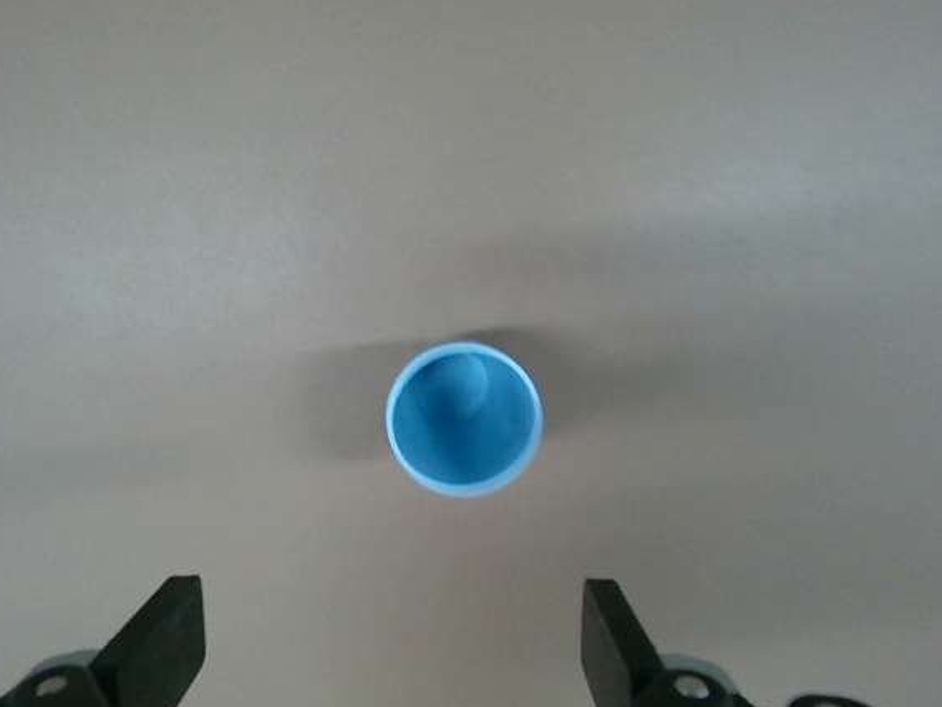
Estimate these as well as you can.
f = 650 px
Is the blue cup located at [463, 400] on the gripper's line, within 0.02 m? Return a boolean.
false

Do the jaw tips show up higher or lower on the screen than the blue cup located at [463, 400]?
lower

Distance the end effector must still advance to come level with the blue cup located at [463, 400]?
about 10.3 in

